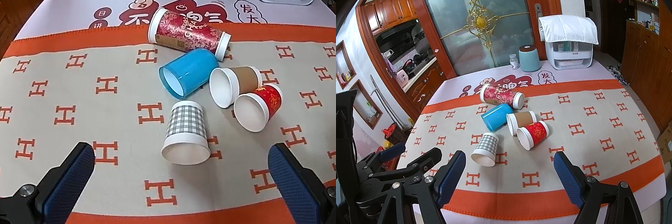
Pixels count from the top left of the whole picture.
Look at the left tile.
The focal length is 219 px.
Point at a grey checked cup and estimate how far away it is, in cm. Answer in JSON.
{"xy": [187, 128], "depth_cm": 31.7}
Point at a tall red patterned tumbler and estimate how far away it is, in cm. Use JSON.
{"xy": [188, 34], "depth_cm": 45.6}
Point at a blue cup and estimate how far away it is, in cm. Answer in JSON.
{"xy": [187, 73], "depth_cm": 39.6}
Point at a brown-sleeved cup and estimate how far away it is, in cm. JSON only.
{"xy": [233, 85], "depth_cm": 36.8}
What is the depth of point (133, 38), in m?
0.542
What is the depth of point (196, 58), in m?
0.416
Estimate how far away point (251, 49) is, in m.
0.527
